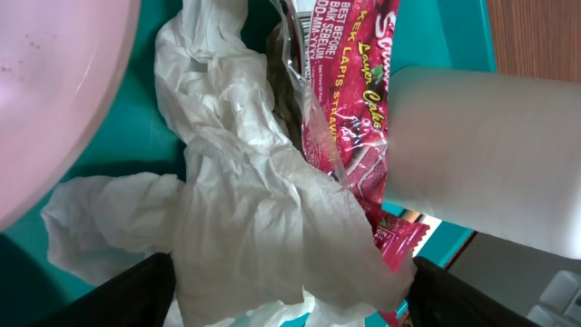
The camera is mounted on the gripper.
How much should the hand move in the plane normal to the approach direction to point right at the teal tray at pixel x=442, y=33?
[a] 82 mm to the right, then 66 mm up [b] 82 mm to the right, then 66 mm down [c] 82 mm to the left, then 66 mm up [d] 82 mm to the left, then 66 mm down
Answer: [a] 82 mm to the right, then 66 mm up
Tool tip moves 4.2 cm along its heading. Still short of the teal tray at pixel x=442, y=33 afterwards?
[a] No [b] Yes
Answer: [b] Yes
